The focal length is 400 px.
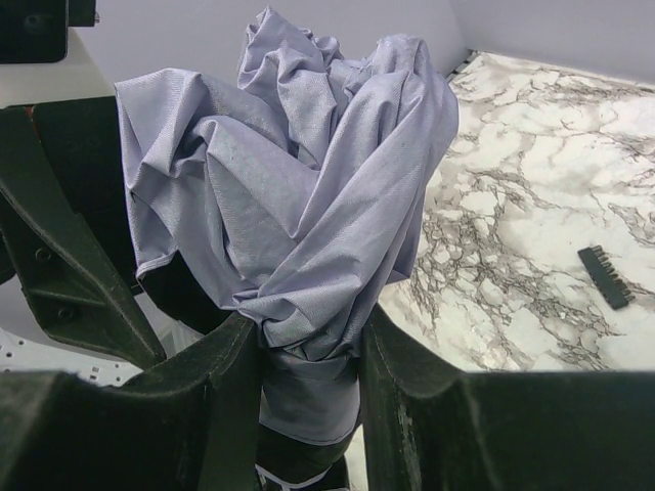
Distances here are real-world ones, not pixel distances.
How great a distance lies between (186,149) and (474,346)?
1.474 ft

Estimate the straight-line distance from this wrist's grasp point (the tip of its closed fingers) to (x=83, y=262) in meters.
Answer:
0.09

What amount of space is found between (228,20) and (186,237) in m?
0.62

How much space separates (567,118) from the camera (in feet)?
1.89

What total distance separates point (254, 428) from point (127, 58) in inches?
25.09

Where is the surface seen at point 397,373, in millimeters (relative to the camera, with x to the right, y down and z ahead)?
(13, 24, 75)

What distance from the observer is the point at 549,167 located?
549 mm

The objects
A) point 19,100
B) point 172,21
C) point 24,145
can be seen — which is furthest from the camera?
point 172,21

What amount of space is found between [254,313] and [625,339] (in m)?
0.43

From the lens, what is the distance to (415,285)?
0.57 metres

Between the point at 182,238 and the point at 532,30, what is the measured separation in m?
0.73

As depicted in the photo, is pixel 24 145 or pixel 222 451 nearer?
pixel 222 451

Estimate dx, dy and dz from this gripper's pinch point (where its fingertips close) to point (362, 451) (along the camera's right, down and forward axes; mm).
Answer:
(45, 226, 331)

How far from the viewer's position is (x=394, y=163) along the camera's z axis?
95mm

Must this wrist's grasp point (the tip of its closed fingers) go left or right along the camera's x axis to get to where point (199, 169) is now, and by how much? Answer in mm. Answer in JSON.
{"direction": "left", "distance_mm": 29}

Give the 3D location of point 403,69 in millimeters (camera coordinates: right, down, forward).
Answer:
(19, -47, 104)

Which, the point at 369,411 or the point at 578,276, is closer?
the point at 369,411

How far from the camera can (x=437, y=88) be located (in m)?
0.10

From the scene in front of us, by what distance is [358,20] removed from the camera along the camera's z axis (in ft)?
2.29

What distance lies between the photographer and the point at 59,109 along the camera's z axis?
168 mm

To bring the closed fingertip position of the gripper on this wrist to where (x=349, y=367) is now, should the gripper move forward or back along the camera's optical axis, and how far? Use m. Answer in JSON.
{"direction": "back", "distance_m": 0.029}

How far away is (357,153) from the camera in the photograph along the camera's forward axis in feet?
0.32

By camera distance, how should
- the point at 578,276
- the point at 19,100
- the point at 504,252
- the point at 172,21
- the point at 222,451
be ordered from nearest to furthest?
1. the point at 222,451
2. the point at 19,100
3. the point at 578,276
4. the point at 504,252
5. the point at 172,21

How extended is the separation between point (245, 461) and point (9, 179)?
0.14m

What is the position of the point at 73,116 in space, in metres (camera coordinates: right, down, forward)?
(-0.111, -0.057, 0.172)

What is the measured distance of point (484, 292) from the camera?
50.5 cm

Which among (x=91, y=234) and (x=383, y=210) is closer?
(x=383, y=210)
